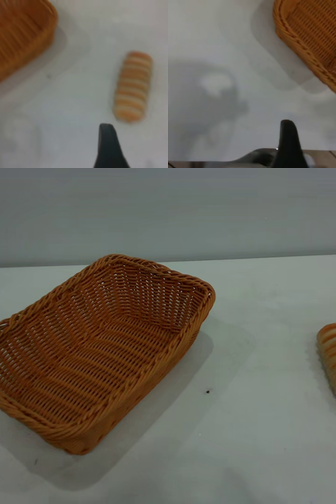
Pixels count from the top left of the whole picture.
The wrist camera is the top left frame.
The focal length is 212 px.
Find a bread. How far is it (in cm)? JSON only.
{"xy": [133, 92], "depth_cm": 39.5}
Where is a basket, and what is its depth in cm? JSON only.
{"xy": [1, 46], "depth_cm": 52.0}
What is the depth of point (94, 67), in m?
0.472
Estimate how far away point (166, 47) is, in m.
0.463
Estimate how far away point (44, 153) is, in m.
0.423
